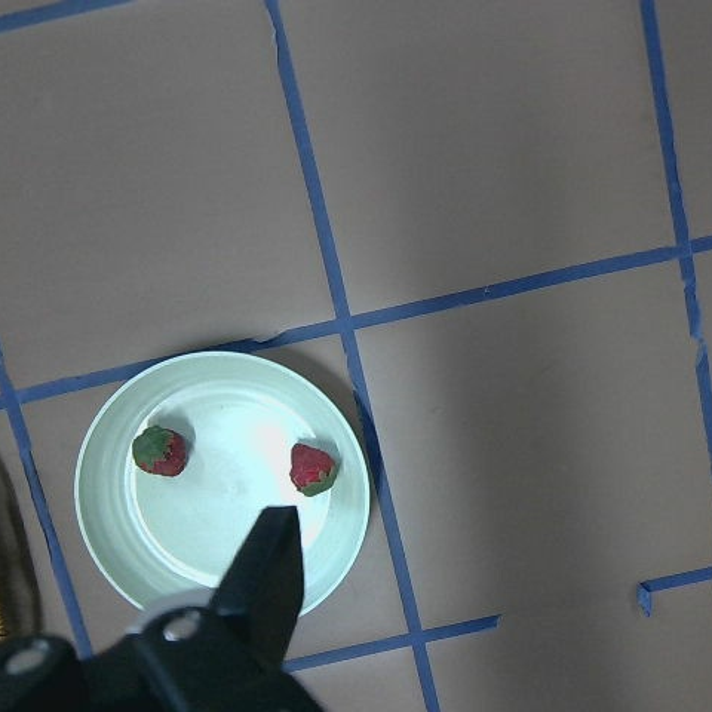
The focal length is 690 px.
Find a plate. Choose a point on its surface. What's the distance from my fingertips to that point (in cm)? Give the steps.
Where the fingertips would meet: at (508, 522), depth ≈ 15.9 cm
Plate: at (226, 519), depth ≈ 49.0 cm
Ahead = object depth - fingertip depth = 49.0 - 15.9 = 33.1 cm
Right of the fingertips ≈ -17.6 cm
Down from the fingertips ≈ 7.9 cm
Total distance = √(ahead² + right² + down²) = √(33.1² + (-17.6)² + 7.9²) = 38.3 cm
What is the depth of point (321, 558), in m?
0.489
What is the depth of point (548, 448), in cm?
49.3
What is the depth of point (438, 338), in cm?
48.1
